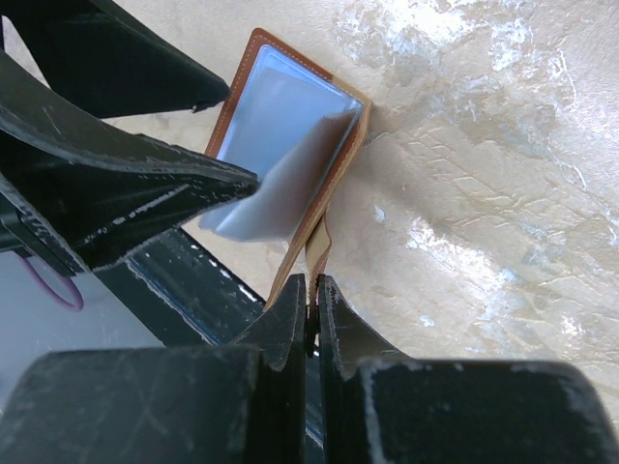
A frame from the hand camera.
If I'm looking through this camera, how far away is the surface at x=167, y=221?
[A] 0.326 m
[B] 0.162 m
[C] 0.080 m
B
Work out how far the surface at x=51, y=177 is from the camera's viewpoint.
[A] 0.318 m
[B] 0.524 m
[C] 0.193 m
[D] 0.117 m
D
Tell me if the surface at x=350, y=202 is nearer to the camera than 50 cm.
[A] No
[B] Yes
B
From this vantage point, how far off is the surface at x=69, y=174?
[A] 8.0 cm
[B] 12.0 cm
B
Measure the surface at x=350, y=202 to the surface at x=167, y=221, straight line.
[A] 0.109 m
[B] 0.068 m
A
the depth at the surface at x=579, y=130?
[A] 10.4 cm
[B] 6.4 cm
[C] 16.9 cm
C
